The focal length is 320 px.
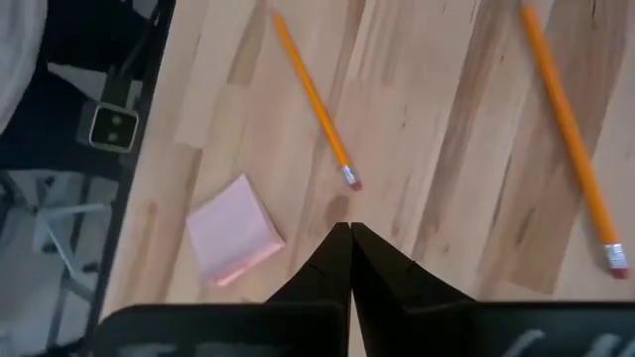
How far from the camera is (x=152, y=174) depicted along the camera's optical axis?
349mm

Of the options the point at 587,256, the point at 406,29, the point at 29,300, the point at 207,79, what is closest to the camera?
the point at 587,256

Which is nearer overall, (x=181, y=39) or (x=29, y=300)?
(x=181, y=39)

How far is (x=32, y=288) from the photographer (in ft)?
5.102

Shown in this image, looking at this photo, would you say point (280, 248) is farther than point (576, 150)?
Yes

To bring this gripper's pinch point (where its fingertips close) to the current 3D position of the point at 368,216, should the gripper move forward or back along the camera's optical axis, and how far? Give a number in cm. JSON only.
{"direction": "forward", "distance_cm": 14.0}

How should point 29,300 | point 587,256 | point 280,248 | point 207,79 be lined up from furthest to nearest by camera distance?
1. point 29,300
2. point 207,79
3. point 280,248
4. point 587,256

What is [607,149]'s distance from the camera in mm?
193

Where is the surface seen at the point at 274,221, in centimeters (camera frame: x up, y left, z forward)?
(-3.6, 4.2, 28.3)

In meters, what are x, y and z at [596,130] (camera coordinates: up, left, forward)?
(0.031, -0.168, 0.196)

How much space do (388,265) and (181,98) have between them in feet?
1.091

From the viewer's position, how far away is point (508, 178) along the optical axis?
21.3 centimetres

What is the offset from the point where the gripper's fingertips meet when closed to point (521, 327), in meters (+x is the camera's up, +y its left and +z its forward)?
(0.002, -0.012, -0.073)

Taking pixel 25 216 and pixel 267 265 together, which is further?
pixel 25 216

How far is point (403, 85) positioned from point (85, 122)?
0.305 meters

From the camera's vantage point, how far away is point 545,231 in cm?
20.2

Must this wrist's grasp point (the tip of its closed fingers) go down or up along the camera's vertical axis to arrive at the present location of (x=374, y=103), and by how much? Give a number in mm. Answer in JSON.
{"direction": "up", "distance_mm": 80}

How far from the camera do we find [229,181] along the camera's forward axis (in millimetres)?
306

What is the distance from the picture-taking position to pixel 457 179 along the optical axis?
0.226 metres

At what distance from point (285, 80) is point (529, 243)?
0.228 metres

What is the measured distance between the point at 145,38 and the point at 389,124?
0.303m

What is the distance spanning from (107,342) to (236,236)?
268 millimetres

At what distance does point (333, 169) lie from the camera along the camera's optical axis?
0.264 m

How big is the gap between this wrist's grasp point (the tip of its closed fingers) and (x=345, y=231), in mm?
12

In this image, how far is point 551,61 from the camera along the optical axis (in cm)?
20.7

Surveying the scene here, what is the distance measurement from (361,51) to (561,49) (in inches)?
5.39

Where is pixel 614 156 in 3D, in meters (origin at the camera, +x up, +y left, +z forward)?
(0.015, -0.175, 0.191)
